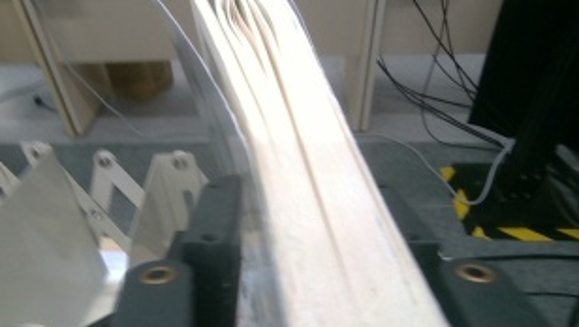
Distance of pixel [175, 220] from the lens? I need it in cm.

Around 28.1cm.

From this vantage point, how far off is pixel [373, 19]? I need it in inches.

Approximately 55.5in.

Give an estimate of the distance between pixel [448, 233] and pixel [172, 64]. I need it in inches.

About 59.1in apart.

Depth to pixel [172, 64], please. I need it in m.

2.041m, roughly.

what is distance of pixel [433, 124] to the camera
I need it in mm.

Approximately 1727mm.

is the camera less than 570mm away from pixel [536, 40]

No

